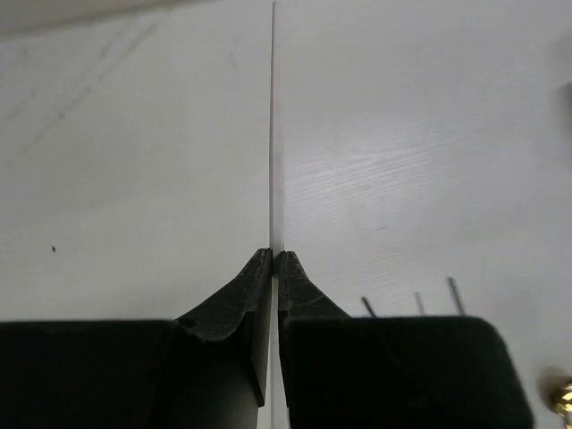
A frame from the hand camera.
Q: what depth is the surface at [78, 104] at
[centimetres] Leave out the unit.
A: 33.4
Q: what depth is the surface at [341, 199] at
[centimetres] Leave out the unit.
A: 35.8
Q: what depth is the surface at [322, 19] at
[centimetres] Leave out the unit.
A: 36.1
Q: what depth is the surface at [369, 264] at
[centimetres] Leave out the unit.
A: 35.8
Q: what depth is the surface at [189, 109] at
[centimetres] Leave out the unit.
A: 34.5
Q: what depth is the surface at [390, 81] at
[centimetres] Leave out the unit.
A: 36.7
